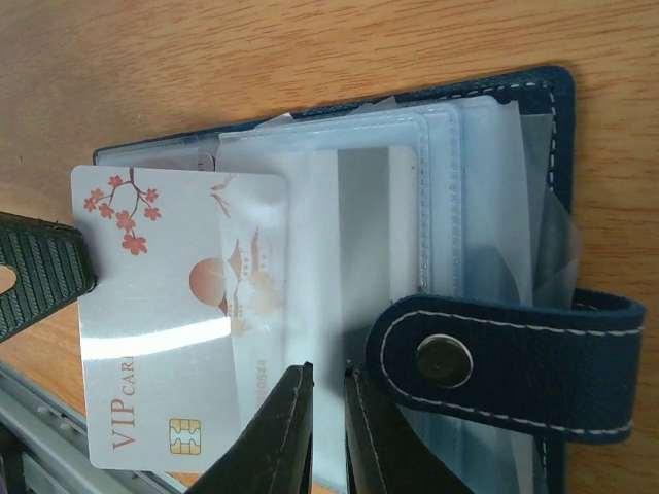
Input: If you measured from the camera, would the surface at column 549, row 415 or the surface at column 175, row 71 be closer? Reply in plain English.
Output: Should be the surface at column 549, row 415.
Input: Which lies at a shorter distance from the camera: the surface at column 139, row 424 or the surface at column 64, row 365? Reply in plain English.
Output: I'd say the surface at column 139, row 424.
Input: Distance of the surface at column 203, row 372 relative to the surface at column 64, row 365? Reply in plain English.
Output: About 5.5 inches, straight-line.
